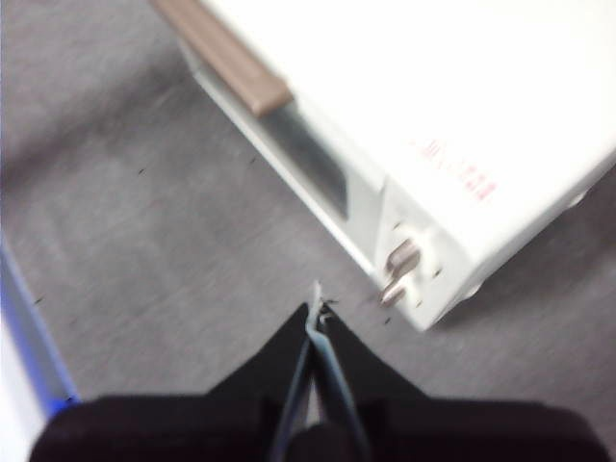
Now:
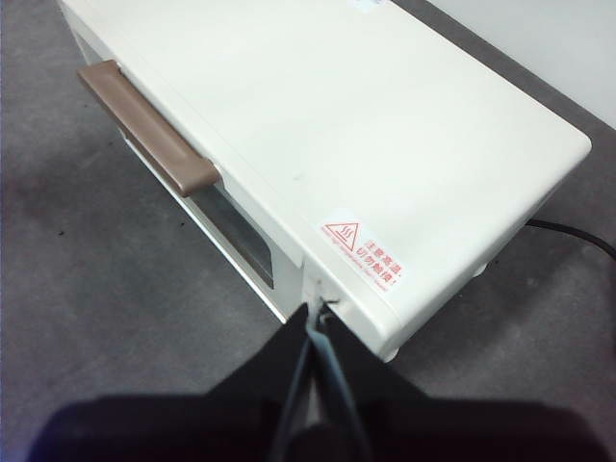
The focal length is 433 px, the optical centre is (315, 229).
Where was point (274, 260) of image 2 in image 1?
[350, 187]
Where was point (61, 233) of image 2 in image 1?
[140, 171]
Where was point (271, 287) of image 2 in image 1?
[346, 219]
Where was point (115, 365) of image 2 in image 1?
[196, 294]
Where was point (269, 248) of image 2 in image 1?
[344, 175]
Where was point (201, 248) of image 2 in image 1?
[272, 184]
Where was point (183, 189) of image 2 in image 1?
[256, 109]
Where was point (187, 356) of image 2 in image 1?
[262, 288]
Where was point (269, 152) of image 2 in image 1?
[345, 66]
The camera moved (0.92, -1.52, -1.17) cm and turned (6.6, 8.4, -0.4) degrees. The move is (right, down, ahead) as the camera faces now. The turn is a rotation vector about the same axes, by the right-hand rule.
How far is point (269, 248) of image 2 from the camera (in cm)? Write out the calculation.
In image 1: (344, 175)
Lens distortion: small
Without the rotation = (344, 175) rotated by (-6.6, -8.4, 0.4) degrees = (281, 225)
Parallax in y = 225 − 248 = -23 px
Pixels from centre = 225 − 229 = -4 px
Depth = (focal length × move down − pixels from centre × move ahead) ÷ parallax = (433 × (-1.52) − (-4) × (-1.17)) ÷ (-23) = (-658.16 − 4.68) ÷ (-23) = -662.84 ÷ (-23) = 28.8 cm
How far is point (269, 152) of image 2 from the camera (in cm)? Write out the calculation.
In image 1: (345, 66)
Lens distortion: small
Without the rotation = (345, 66) rotated by (-6.6, -8.4, 0.4) degrees = (282, 121)
Parallax in y = 121 − 152 = -31 px
Pixels from centre = 121 − 229 = -108 px
Depth = (focal length × move down − pixels from centre × move ahead) ÷ parallax = (433 × (-1.52) − (-108) × (-1.17)) ÷ (-31) = (-658.16 − 126.36) ÷ (-31) = -784.52 ÷ (-31) = 25.3 cm
